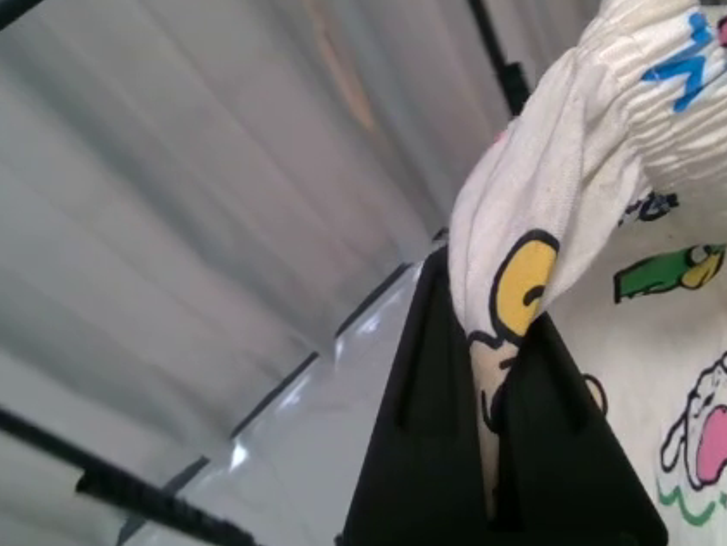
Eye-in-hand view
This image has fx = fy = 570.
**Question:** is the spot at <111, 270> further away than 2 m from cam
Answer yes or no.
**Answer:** no

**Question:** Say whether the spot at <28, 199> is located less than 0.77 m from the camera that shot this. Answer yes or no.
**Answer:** no

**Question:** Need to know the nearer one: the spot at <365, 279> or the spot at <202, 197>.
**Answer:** Pretty sure it's the spot at <202, 197>.

